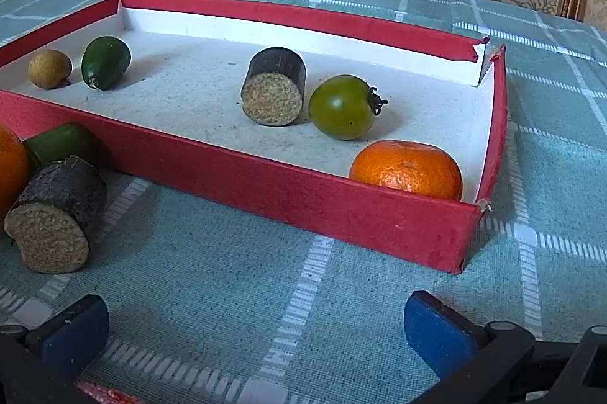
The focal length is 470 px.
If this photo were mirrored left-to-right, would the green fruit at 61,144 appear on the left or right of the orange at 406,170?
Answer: Right.
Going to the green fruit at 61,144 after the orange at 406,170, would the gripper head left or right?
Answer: Left.
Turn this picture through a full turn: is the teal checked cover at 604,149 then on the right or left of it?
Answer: Right.
